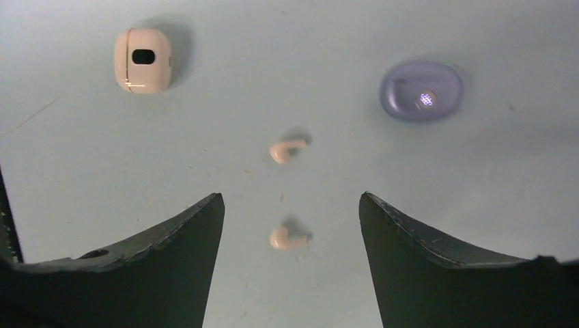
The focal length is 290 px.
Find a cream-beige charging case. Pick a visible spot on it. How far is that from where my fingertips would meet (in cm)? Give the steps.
Where the fingertips would meet: at (290, 199), depth ~ 14.9 cm
Cream-beige charging case: at (143, 44), depth ~ 23.6 cm
Ahead = object depth - fingertip depth = 23.6 - 14.9 = 8.7 cm
Right of the fingertips ~ -11.9 cm
Down from the fingertips ~ -11.4 cm
Straight-line distance = sqrt(ahead**2 + right**2 + down**2) = sqrt(8.7**2 + (-11.9)**2 + (-11.4)**2) = 18.6 cm
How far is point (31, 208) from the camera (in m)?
0.264
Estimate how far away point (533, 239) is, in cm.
25.0
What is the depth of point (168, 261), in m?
0.082
